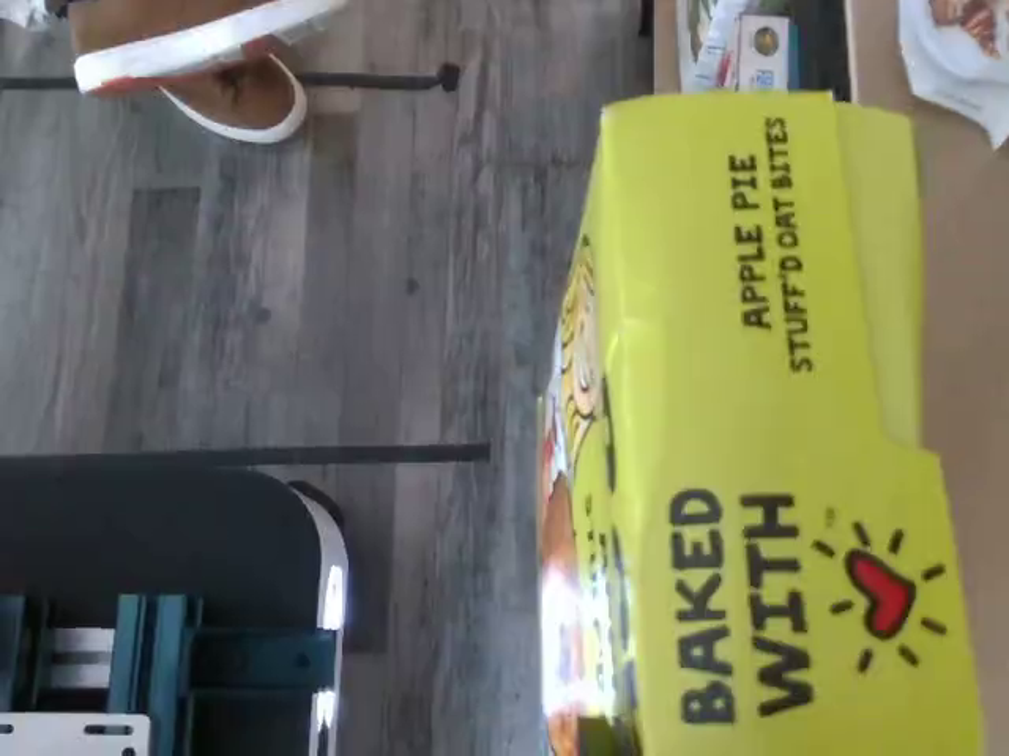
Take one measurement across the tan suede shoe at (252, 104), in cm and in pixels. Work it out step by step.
Actual span ≈ 13.1 cm
Endpoints: (195, 119), (303, 91)
Apparent span = √((303 - 195)² + (119 - 91)²) = 112 px
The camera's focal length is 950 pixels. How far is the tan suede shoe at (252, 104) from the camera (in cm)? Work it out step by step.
Depth = focal length · actual span / apparent span = 950 · 13.1 / 112 = 111.1 cm
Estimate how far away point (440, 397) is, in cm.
106.1
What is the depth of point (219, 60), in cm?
103.9
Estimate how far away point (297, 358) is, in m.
1.078
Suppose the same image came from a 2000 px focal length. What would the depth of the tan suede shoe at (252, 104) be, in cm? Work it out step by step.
Depth = focal length · actual span / apparent span = 2000 · 13.1 / 112 = 233.9 cm
